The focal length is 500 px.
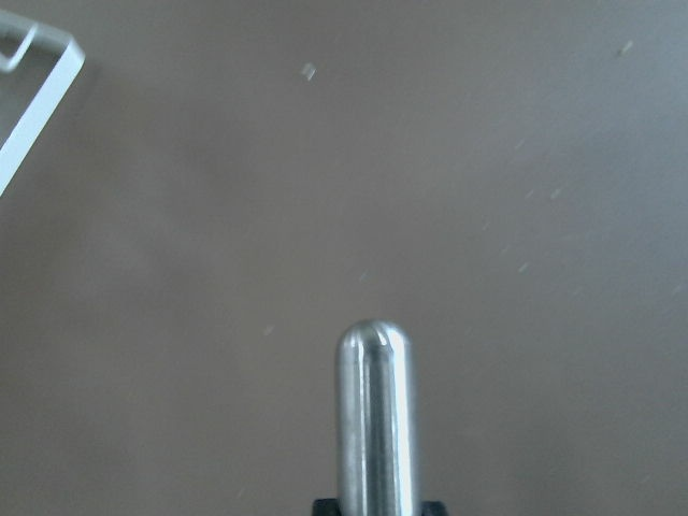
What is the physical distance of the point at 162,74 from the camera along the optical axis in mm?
234

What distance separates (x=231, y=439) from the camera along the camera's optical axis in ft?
0.637

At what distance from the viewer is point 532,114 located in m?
0.219

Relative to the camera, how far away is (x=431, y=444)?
7.48 inches

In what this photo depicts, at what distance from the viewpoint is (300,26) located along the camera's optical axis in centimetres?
23.5

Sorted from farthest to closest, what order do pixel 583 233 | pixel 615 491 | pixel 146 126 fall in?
pixel 146 126, pixel 583 233, pixel 615 491

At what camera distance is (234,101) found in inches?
8.99

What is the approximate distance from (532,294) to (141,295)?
0.161 meters

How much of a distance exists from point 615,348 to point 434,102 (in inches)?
4.99

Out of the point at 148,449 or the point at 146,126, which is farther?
the point at 146,126

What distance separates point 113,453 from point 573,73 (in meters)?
0.251

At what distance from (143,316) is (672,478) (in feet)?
0.701

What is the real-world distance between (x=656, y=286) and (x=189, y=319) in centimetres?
18.9

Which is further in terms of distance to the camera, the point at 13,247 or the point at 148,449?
the point at 13,247

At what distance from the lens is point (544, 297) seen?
0.658 feet

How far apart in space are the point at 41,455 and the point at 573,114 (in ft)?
0.859

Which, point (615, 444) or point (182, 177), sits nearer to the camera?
point (615, 444)

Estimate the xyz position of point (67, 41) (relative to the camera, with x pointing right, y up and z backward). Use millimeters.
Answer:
(-133, 105, -239)

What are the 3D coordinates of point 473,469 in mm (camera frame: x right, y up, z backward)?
(48, -78, -187)

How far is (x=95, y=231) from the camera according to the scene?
217 mm

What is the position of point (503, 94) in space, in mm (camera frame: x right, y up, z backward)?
(71, 74, -222)

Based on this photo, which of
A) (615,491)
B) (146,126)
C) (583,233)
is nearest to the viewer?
(615,491)

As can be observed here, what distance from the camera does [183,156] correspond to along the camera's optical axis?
22.3 cm
